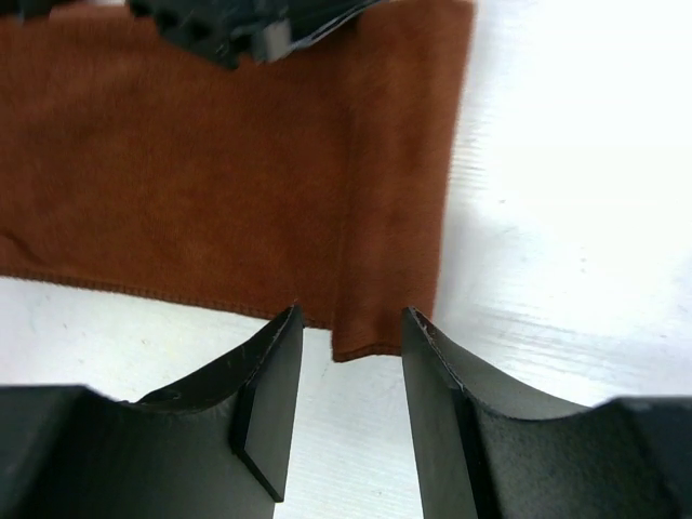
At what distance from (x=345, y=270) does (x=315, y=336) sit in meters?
0.051

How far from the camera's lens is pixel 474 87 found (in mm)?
191

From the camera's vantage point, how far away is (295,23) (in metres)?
0.141

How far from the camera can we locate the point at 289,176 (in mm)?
205

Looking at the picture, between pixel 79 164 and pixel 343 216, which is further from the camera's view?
pixel 79 164

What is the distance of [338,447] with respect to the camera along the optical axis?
23.1 cm

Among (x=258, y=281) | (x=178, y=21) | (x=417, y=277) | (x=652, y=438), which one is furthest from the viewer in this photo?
(x=258, y=281)

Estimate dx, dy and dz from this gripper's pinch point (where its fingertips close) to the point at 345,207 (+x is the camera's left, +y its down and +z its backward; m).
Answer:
(0.003, -0.045, -0.049)

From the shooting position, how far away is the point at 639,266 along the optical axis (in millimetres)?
187

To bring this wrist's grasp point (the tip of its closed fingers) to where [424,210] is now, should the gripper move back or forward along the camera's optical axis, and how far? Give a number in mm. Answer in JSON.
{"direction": "forward", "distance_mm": 32}

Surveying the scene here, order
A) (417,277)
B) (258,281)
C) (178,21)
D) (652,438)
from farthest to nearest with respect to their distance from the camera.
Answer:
(258,281)
(417,277)
(178,21)
(652,438)

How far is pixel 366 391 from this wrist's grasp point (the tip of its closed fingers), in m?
0.088

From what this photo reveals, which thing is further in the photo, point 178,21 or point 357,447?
point 357,447

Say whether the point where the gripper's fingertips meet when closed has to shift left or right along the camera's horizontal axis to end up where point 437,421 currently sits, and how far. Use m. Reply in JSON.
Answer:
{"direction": "right", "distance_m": 0.018}

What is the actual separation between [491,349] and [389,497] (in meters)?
0.100

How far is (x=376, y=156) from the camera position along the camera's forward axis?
0.181 meters

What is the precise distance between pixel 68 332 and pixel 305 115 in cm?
19.8

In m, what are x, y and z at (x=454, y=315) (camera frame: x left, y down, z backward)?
(-0.049, 0.024, -0.207)

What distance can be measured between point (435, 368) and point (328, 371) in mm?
142

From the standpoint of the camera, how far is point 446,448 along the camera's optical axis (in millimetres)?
77

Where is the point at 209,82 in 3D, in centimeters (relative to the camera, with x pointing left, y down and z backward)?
(7.1, -8.9, -20.6)

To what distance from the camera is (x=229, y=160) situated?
209 mm

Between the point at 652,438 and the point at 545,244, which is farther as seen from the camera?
the point at 545,244

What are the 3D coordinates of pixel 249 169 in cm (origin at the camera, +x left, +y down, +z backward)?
(5.2, -4.8, -20.8)

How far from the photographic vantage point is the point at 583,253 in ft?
0.626

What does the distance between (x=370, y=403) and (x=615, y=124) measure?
0.174 meters

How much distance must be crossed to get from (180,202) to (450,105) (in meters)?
0.138
